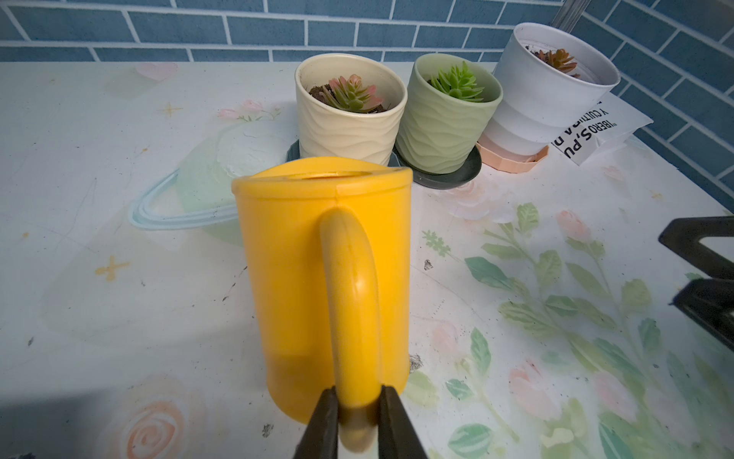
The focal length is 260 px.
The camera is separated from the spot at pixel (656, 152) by 0.505 m.
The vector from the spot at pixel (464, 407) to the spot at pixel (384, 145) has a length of 0.220 m.
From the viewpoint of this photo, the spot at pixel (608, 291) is 0.288 m away.
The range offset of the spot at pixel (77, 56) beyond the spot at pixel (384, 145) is 0.135 m.
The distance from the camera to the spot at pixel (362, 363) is 0.068 m.
